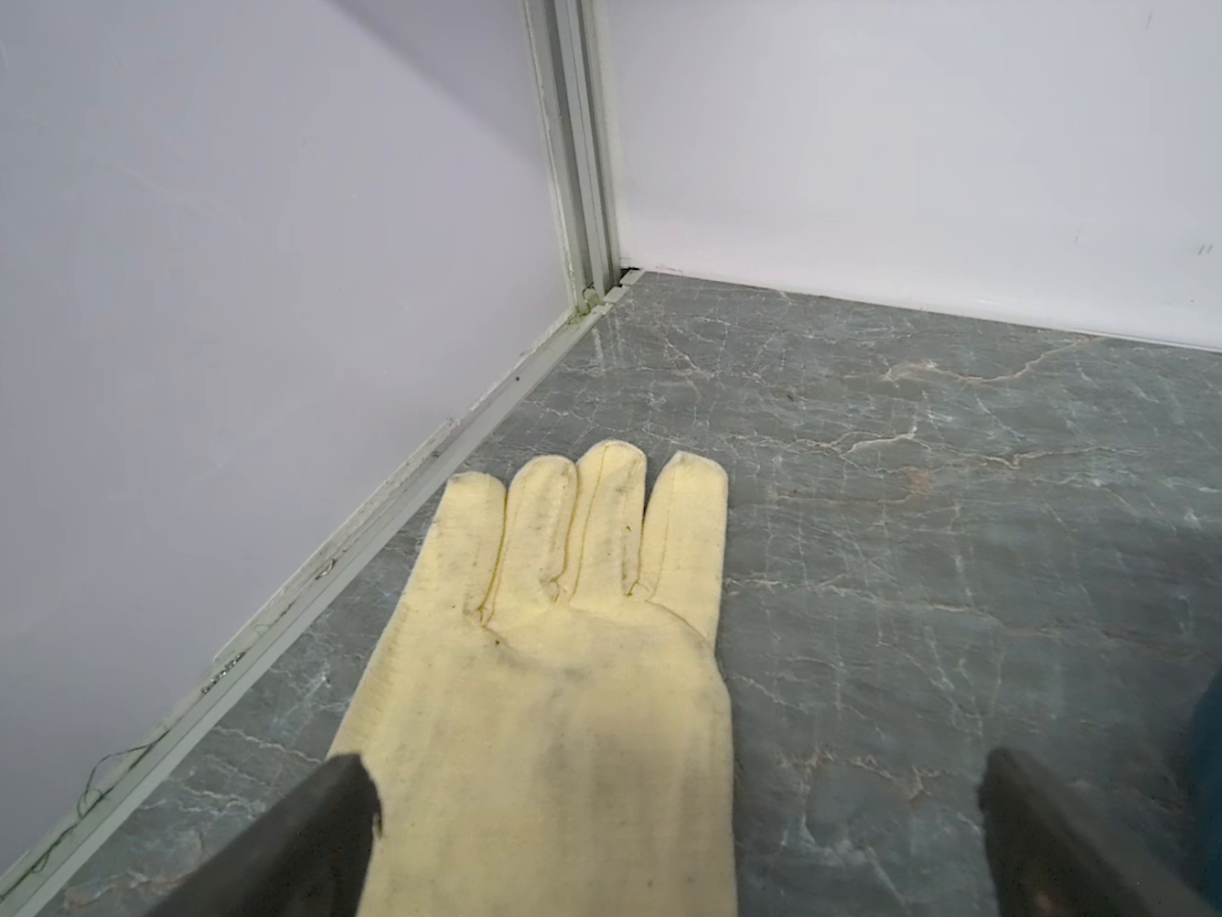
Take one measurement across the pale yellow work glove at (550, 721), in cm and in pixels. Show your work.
Physical span ≈ 13.4 cm
Opposite edges: (342, 725), (729, 718)
Span in pixels = √((729 - 342)² + (725 - 718)²) = 387 px
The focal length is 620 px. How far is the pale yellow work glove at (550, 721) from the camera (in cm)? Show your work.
Depth = focal length · physical span / span in pixels = 620 · 13.4 / 387 = 21.5 cm
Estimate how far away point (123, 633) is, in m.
0.253
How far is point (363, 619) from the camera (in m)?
0.255
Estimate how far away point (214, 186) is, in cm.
25.5
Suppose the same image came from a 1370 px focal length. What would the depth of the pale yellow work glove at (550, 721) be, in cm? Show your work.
Depth = focal length · physical span / span in pixels = 1370 · 13.4 / 387 = 47.4 cm
